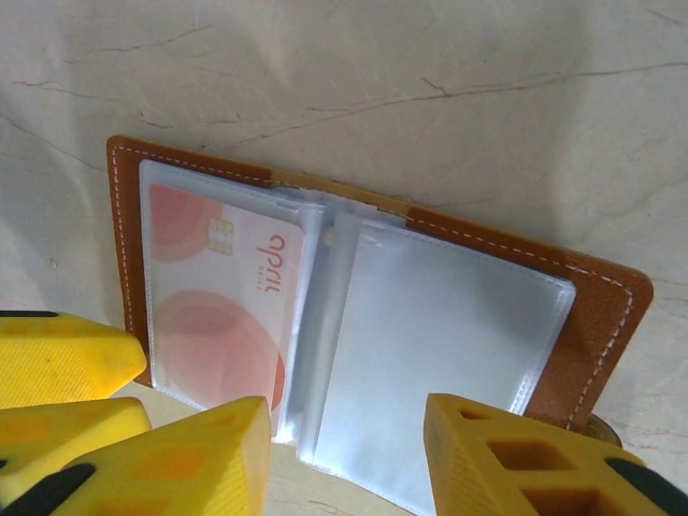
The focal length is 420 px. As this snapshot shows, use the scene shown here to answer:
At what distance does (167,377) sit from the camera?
0.164m

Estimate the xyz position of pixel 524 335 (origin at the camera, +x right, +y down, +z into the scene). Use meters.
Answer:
(0.047, 0.019, 0.106)

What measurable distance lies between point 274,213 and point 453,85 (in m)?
0.058

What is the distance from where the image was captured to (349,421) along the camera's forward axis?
13.8 centimetres

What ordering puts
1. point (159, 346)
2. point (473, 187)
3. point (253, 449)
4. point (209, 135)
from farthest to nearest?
point (159, 346) → point (209, 135) → point (473, 187) → point (253, 449)

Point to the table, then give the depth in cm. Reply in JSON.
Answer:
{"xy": [430, 65], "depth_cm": 10.3}

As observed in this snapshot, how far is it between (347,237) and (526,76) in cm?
5.8

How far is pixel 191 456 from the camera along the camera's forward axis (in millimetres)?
68

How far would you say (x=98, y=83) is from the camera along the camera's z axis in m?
0.140

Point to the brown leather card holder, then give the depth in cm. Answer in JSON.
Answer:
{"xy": [452, 324], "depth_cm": 11.3}

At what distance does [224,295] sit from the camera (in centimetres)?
13.7

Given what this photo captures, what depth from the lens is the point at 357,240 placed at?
4.53 inches

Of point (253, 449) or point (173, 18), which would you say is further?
point (173, 18)

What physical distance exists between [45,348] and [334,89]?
5.10 inches

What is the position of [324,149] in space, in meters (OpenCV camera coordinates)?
(-0.004, -0.031, 0.121)

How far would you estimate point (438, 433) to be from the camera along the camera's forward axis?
0.266ft

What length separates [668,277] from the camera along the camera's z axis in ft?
0.334

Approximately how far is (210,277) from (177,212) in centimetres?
2.3

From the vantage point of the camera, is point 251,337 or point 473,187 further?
point 251,337
